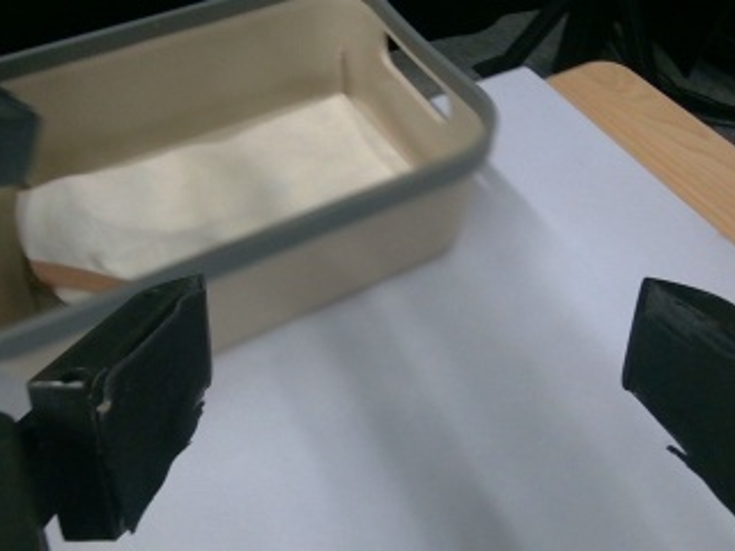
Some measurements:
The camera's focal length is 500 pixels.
> Estimate the camera's range to the white cloth at (214,187). In m, please.
0.315 metres.
> Would you say the tub at (260,244) or the spot at pixel (233,226) is farther from the camera?
The spot at pixel (233,226).
> What's the z-distance of the spot at pixel (120,129) from the camera? In m, please.
0.329 metres.
> Say the depth of the spot at pixel (685,90). In m, please.
1.267 metres.
> Along the viewing direction, how far away is the spot at pixel (327,386)? In m, please.
0.257 metres.
> Please report the distance between the lens and the spot at pixel (357,255). In m, please.
0.250 metres.
